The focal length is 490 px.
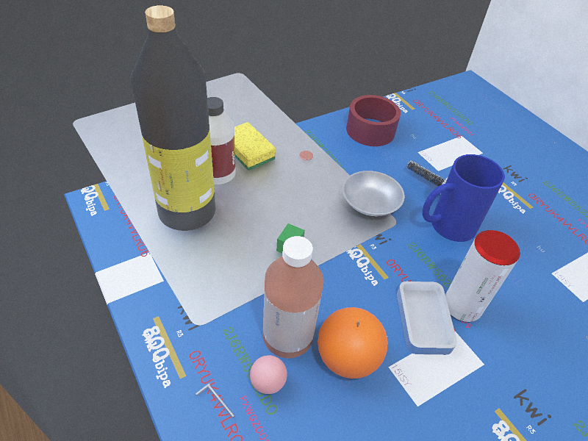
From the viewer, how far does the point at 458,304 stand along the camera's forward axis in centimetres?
63.9

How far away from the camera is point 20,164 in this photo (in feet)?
6.903

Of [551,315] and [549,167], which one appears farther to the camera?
[549,167]

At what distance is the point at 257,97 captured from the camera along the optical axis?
3.203 feet

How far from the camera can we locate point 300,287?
20.12 inches

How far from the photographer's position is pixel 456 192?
2.288 feet

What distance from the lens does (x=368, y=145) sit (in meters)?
0.896

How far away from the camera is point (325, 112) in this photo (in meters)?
2.500

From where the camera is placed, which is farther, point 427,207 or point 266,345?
point 427,207

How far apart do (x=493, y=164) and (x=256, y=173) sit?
36.9cm

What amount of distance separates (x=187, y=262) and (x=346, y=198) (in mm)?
260

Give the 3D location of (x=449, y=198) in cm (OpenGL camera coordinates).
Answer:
(22.6, 3.2, -71.5)

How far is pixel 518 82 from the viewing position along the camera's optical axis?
3.309ft

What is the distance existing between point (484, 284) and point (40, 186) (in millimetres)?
1930

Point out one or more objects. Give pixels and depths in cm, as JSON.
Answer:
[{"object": "bowl", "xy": [373, 193], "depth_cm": 80.7}, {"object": "can", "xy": [481, 274], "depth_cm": 58.3}, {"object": "bottle", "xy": [292, 300], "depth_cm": 51.5}, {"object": "tray", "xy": [425, 318], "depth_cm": 65.5}]

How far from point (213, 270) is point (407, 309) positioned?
272 mm

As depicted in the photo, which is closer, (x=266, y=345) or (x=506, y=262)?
(x=506, y=262)

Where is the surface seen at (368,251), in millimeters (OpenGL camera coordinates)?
(111, -45, -731)
